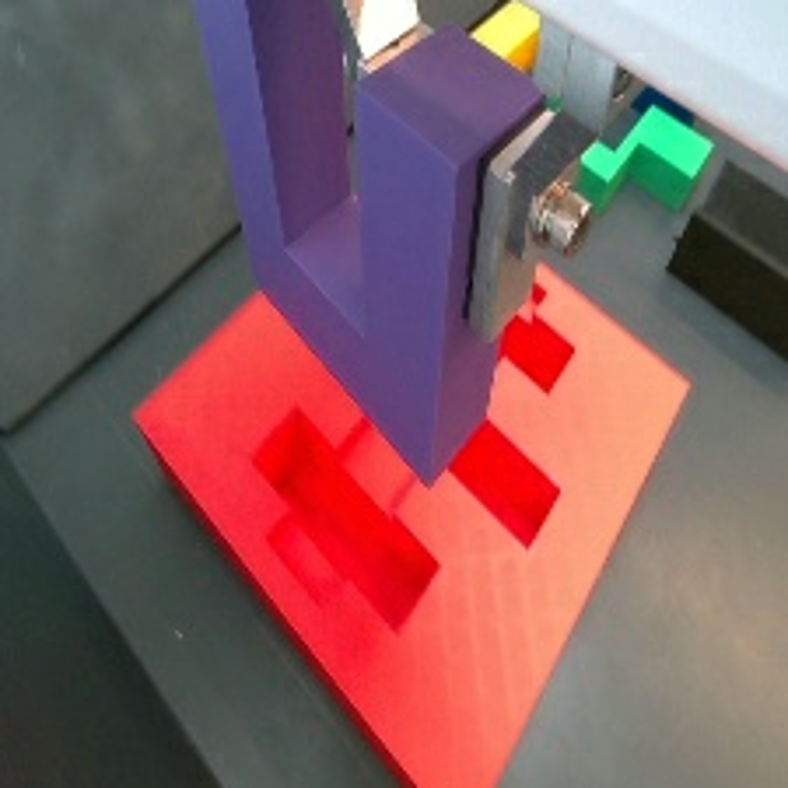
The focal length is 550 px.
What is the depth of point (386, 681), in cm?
24.9
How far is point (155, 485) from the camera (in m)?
0.340
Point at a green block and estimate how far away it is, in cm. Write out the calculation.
Pixel: (660, 152)
Endpoints: (612, 148), (689, 196)
Apparent span = √((689 - 612)² + (196 - 148)²) = 91 px
Physical span ≈ 7.3 cm
Distance = focal length · physical span / apparent span = 550 · 7.3 / 91 = 44.1 cm
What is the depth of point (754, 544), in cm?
34.3
